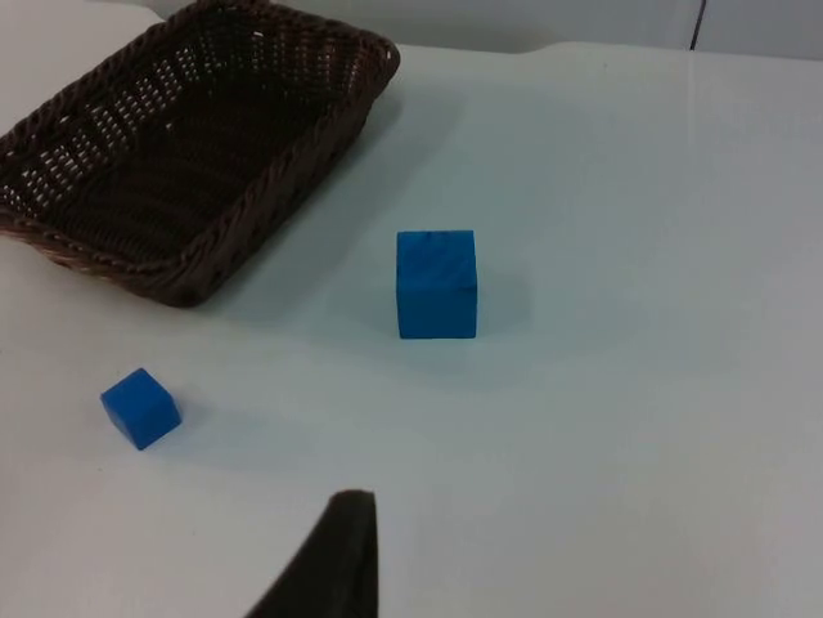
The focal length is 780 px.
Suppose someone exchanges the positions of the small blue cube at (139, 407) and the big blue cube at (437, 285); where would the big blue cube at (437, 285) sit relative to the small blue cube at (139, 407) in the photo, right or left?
left
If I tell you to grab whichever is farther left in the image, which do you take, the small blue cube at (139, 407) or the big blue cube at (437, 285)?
the small blue cube
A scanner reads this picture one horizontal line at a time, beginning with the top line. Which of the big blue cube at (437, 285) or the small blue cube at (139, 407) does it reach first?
the big blue cube
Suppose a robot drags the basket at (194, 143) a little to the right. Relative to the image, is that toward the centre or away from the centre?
toward the centre
